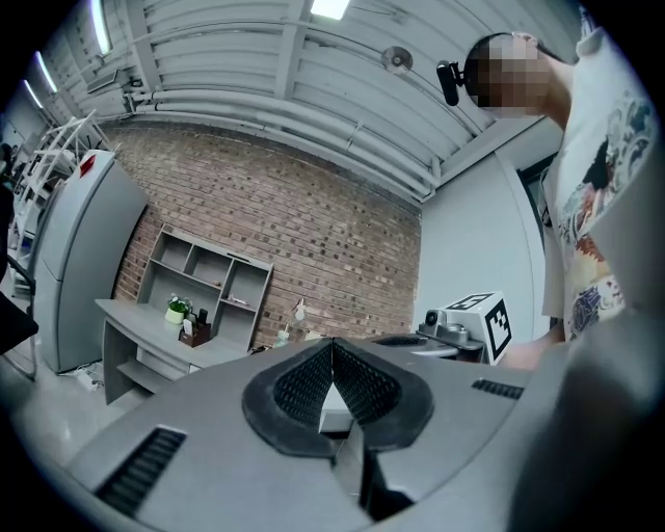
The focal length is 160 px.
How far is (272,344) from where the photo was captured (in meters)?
1.025

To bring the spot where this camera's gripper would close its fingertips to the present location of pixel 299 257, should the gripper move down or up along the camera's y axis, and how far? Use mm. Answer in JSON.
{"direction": "up", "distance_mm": 103}

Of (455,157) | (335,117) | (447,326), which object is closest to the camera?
(447,326)

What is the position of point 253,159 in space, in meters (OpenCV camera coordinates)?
(-0.732, -0.980, 1.228)

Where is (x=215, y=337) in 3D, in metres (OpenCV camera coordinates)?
(-0.780, 0.500, 0.865)

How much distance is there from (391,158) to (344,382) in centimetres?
184.5

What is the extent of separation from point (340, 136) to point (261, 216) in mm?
1077

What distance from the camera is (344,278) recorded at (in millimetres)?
1288

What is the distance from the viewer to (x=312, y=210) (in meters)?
1.313

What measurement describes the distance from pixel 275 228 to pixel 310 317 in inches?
29.34

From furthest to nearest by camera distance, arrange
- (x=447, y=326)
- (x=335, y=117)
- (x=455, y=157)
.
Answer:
(x=455, y=157) → (x=335, y=117) → (x=447, y=326)

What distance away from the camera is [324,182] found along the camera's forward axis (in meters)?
1.412

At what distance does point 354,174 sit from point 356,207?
0.432 meters

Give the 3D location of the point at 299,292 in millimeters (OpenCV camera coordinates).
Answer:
(-235, 219, 1158)

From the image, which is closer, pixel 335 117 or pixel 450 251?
pixel 335 117

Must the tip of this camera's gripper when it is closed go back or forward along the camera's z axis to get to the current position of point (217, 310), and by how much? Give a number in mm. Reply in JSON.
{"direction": "forward", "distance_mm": 740}

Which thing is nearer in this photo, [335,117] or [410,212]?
[335,117]

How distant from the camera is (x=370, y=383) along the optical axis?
0.214ft

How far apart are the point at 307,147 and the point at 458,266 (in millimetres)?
1885

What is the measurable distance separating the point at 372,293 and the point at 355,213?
762 mm

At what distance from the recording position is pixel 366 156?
1291 mm

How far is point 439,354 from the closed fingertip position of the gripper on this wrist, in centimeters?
9.7

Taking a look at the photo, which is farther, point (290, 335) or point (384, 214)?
point (384, 214)

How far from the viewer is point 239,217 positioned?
1110mm

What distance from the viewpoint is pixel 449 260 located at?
1295mm

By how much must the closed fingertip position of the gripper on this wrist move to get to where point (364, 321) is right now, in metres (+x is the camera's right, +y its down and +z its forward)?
(0.274, 0.441, 1.162)

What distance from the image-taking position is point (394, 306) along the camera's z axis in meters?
1.396
